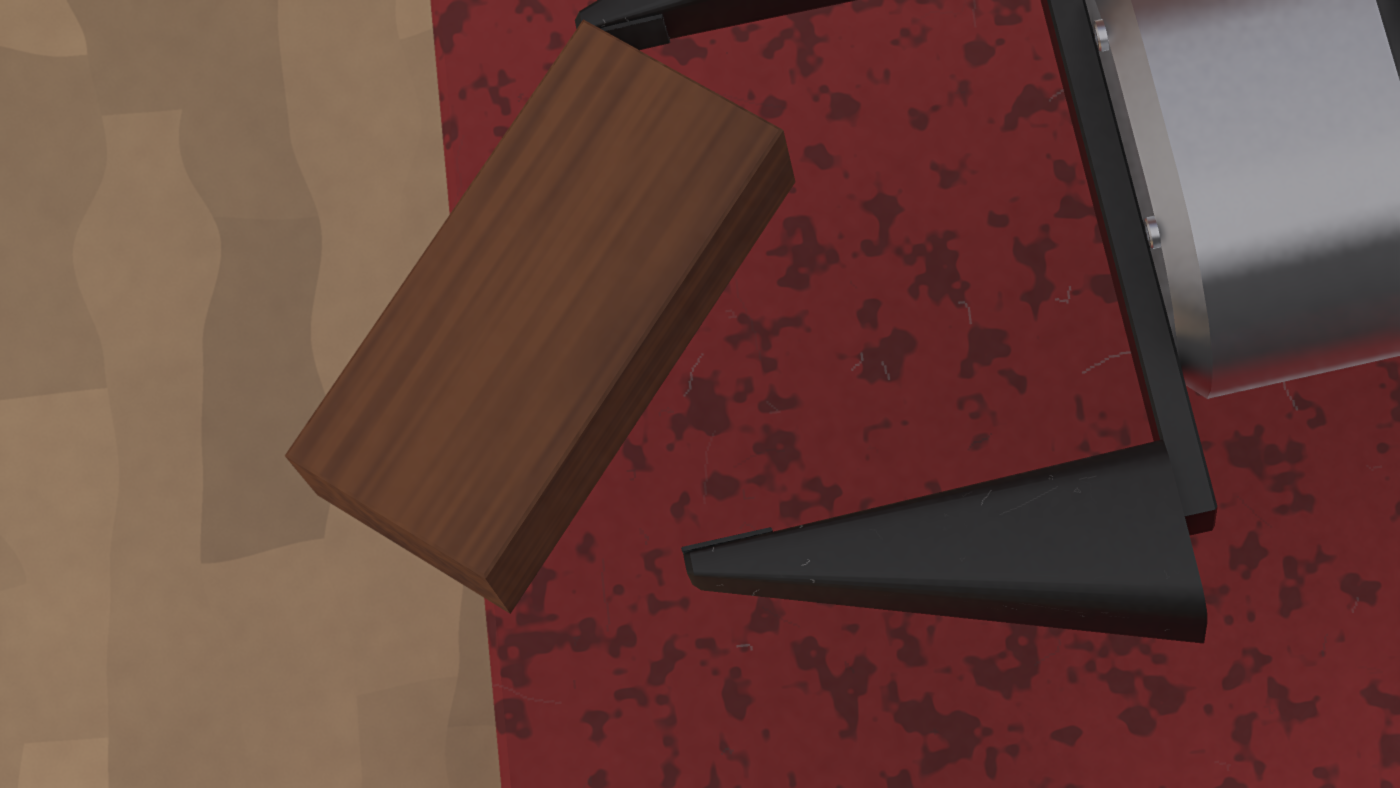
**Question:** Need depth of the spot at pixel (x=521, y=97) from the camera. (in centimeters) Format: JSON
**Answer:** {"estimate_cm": 64.4}

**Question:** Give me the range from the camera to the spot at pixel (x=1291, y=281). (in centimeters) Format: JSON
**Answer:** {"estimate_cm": 48.6}

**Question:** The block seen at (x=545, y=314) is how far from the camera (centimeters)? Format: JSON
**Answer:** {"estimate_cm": 50.8}

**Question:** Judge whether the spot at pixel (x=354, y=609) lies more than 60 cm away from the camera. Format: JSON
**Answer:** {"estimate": true}

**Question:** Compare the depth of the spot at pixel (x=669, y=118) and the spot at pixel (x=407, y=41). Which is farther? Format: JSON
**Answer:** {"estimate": "spot at pixel (x=407, y=41)"}

